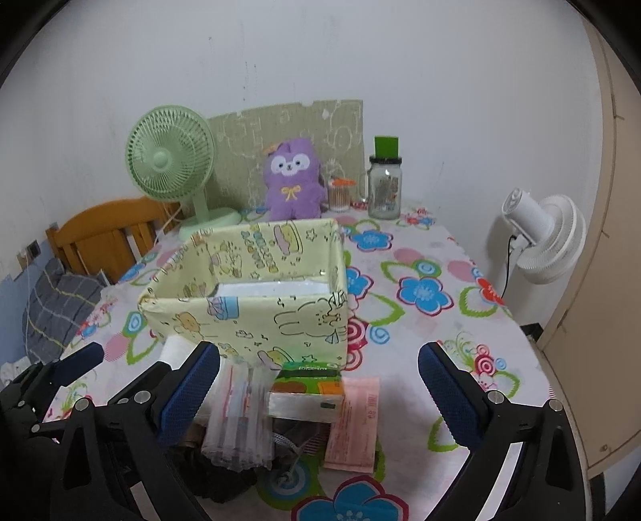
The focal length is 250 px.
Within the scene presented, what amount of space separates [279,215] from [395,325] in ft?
1.213

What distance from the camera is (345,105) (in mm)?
513

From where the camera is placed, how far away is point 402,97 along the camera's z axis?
0.487 meters

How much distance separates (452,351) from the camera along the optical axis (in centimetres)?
23.3

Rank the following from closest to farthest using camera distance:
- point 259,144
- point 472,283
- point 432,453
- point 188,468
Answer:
point 188,468 → point 432,453 → point 472,283 → point 259,144

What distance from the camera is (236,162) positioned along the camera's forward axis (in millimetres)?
603

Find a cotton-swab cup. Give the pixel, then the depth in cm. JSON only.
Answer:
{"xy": [339, 194], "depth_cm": 56.7}

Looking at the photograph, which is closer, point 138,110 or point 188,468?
point 188,468

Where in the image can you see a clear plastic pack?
(236, 417)

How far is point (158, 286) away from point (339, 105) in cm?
57.2

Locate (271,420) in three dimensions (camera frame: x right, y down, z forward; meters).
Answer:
(-0.034, 0.105, 0.154)

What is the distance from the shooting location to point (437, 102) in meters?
0.480

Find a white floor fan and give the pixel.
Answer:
(541, 237)

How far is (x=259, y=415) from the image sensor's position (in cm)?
15.0

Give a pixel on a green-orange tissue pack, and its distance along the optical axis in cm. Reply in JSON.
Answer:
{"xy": [309, 395], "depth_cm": 15.3}

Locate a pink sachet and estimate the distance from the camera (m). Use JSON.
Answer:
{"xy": [355, 425], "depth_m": 0.176}

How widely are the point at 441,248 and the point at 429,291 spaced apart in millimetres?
139

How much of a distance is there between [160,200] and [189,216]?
0.236 m

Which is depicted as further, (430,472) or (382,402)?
(382,402)

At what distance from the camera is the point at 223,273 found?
342 millimetres

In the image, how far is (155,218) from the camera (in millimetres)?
651

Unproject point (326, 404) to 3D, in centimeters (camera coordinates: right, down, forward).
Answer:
(0.5, 8.8, 15.1)
